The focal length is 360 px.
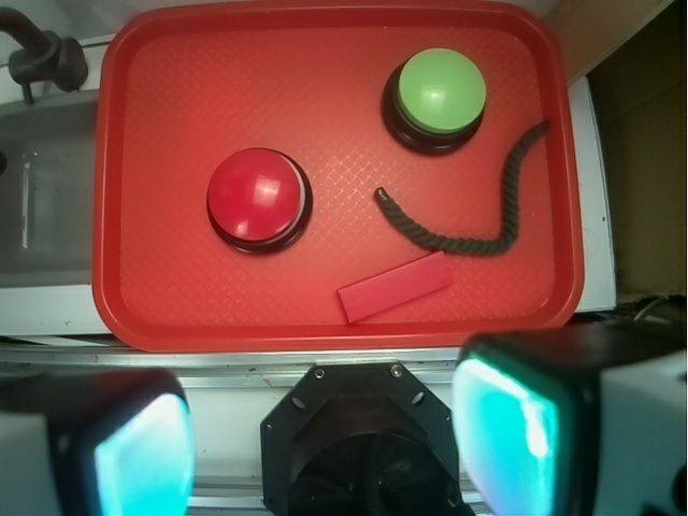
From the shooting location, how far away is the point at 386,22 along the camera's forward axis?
1.018ft

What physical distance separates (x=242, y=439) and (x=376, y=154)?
0.27m

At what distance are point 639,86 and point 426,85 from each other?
18.8cm

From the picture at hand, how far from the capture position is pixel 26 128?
0.31m

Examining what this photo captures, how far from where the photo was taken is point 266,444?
272mm

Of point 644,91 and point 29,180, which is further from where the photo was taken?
point 29,180

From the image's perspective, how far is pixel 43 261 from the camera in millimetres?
304

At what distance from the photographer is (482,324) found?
29.0cm

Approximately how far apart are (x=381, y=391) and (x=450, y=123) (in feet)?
0.71

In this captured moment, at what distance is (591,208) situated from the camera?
1.002 feet

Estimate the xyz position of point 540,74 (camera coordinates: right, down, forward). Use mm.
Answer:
(195, -173, 307)

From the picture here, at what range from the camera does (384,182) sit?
11.94 inches

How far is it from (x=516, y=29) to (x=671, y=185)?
19.0 centimetres

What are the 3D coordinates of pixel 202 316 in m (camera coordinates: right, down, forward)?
(-0.104, 0.045, 0.297)

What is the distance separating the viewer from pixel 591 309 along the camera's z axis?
299mm

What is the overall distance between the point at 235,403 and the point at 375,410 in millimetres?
120

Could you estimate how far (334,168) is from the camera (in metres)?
0.30

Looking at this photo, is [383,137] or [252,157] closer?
[252,157]

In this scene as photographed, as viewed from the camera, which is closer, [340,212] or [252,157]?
[252,157]

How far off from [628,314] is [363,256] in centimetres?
24.6

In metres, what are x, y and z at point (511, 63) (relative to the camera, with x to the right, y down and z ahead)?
(0.170, -0.184, 0.312)
